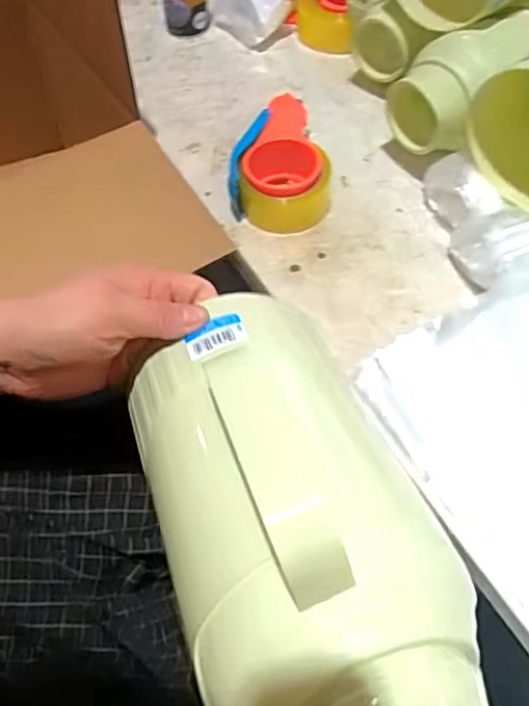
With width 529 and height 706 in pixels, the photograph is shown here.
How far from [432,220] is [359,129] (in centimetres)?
17.3

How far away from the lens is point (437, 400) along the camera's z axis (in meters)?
0.524

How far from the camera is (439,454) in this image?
0.507m

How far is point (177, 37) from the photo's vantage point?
0.849 metres

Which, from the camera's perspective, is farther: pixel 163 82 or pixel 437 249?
pixel 163 82

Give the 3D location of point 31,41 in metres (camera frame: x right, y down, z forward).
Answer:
(-0.345, -0.465, 0.846)

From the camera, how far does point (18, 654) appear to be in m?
0.465

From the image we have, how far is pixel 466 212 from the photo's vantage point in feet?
1.941

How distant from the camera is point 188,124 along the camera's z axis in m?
0.730

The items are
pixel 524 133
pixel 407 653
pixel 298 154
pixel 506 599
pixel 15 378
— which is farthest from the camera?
pixel 298 154

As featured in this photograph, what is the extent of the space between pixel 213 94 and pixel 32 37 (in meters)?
0.316

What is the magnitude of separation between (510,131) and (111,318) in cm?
42.4

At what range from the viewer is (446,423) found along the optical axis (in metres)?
0.517

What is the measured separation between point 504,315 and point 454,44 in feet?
0.956

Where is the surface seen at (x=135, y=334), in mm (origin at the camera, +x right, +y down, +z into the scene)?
(-73, -13, 349)

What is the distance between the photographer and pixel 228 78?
0.778m

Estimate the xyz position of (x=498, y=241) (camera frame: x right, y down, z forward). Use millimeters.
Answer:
(209, -103, 546)

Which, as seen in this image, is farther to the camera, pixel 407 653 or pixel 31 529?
pixel 31 529

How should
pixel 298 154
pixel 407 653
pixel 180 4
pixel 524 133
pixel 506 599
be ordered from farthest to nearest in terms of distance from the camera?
pixel 180 4
pixel 298 154
pixel 524 133
pixel 506 599
pixel 407 653

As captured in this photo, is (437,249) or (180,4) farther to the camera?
(180,4)

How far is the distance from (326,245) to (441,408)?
201 millimetres

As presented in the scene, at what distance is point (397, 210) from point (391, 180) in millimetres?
53

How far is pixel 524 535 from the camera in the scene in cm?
46.8
